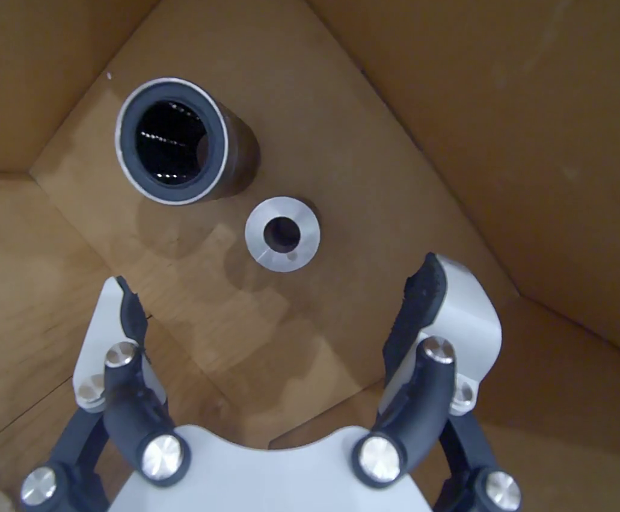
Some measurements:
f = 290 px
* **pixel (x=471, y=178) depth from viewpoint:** 145 millimetres
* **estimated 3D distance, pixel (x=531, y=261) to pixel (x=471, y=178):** 53 millimetres
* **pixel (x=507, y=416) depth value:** 133 millimetres
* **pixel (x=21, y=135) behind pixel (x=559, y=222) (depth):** 52 millimetres
